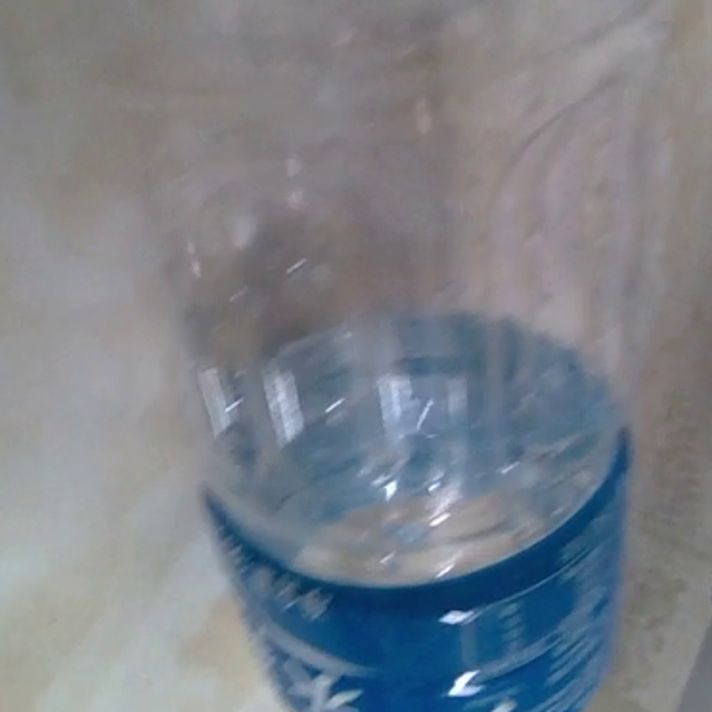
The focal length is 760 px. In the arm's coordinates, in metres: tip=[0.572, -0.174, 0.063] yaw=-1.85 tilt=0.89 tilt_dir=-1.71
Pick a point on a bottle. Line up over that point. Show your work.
Bottle: pixel (425, 592)
Where the gripper would land: (342, 547)
Gap right in the picture ≈ 0.003 m
Gap up in the picture ≈ -0.002 m
Picture right, in the arm's axes = (cos(yaw), sin(yaw)) = (cos(-1.85), sin(-1.85)) = (-0.276, -0.961)
Picture up, in the arm's axes = (-sin(yaw), cos(yaw)) = (0.961, -0.276)
Move = gap right × picture right + gap up × picture up = 0.003 × (-0.276, -0.961) + (-0.002) × (0.961, -0.276) = (-0.003, -0.002) m
Target = tip + move = (0.572, -0.174) + (-0.003, -0.002) = (0.569, -0.176) m
Distance to move = √((-0.003)² + (-0.002)²) = 0.004 m
Lined up already (within 0.02 m)? 0.004 < 0.02, so yes
